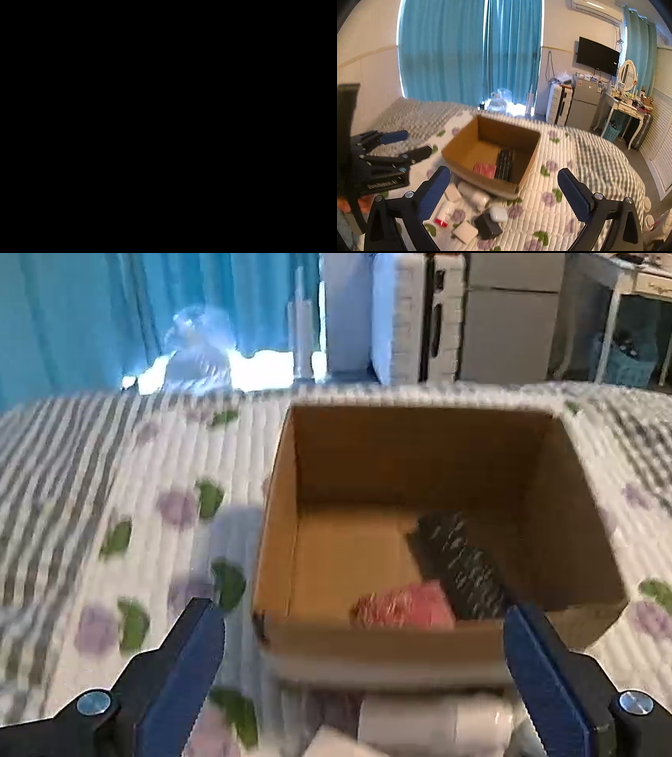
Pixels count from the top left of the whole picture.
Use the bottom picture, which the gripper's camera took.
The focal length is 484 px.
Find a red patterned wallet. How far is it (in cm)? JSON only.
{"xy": [404, 604], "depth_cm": 35.4}
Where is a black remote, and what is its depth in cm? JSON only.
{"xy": [463, 565], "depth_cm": 37.4}
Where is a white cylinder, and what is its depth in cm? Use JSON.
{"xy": [435, 721], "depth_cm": 27.3}
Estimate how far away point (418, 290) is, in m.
1.633
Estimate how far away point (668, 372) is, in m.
2.203
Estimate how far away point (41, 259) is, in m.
1.178
